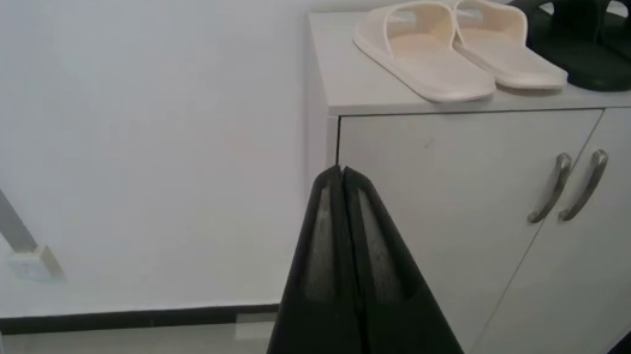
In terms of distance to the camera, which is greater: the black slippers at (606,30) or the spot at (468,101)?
It would be the black slippers at (606,30).
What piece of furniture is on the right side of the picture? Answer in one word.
Cabinet
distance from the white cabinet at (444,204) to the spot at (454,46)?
Just about 12.9 centimetres.
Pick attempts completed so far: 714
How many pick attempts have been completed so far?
So far, 714 pick attempts have been completed.
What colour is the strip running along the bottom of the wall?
The strip along the bottom of the wall is black.
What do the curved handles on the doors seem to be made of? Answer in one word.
Metal
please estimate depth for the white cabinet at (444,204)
That's 33.7 centimetres.
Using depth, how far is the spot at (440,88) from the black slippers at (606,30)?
~21.8 centimetres
